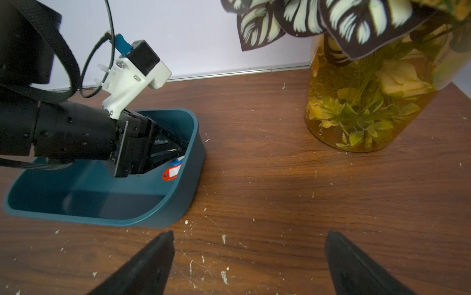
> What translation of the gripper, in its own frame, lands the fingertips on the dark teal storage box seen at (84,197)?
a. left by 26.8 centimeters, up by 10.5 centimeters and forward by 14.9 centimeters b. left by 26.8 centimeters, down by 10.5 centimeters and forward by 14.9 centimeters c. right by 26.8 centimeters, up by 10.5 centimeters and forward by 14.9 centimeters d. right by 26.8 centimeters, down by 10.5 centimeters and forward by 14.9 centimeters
b
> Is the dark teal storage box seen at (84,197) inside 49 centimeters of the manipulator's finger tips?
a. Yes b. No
a
